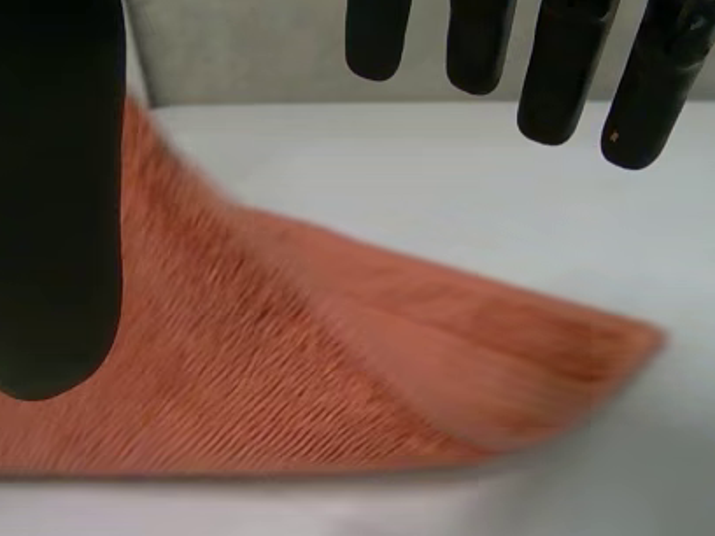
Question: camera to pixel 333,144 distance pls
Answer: approximately 61.6 cm

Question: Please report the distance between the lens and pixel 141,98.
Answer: approximately 94.2 cm

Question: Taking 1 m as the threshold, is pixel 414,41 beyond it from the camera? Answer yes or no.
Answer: no

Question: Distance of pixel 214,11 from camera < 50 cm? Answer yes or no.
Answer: no

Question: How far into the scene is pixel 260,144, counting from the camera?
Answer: approximately 66.1 cm

